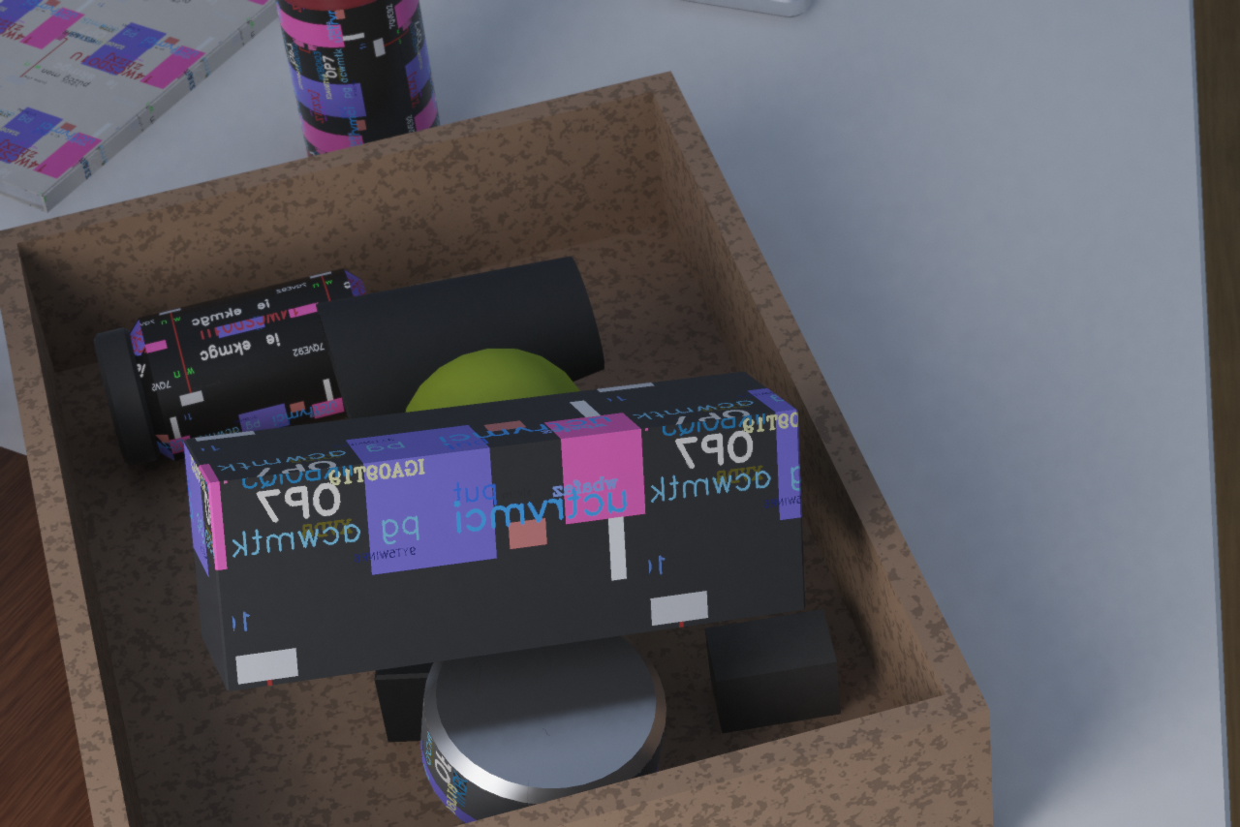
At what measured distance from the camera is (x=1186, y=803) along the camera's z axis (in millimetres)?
1098

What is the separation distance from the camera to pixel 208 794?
1.14 meters

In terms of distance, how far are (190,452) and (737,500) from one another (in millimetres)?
189

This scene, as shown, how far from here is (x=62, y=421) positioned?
1293 millimetres

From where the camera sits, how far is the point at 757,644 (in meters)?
1.13

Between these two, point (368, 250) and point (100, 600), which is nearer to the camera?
point (100, 600)

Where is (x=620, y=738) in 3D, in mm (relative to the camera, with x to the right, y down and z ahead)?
(0, 112, 1065)

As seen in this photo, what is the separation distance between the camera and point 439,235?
134.5 cm

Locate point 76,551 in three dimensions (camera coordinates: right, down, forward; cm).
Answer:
(-20.2, 5.1, 114.4)

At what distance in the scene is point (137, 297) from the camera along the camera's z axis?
1324 millimetres

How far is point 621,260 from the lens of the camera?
1.36m

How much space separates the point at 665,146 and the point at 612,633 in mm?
326

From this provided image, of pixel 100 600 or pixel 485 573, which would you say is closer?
pixel 485 573

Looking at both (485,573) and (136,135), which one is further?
(136,135)

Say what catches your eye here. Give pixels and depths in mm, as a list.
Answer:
- jar (223, 367): 1247 mm
- can (540, 724): 1066 mm

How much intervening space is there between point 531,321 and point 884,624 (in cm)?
18.7

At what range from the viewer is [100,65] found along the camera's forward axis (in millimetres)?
1500

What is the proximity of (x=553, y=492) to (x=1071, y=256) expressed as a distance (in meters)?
0.37
